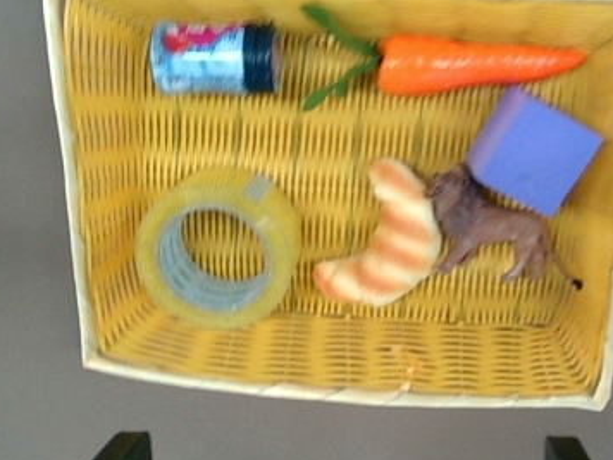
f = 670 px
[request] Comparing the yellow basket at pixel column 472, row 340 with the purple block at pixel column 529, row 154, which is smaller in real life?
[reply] The purple block
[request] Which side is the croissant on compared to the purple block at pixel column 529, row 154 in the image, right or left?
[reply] Left
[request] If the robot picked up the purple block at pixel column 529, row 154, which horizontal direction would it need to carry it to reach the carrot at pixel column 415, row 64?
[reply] Left
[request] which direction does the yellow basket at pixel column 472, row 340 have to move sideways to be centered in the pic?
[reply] Left
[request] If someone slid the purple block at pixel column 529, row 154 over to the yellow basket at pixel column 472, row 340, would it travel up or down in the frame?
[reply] Down
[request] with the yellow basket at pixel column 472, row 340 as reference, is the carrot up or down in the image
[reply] Up
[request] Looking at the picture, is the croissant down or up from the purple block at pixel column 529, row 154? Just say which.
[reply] Down
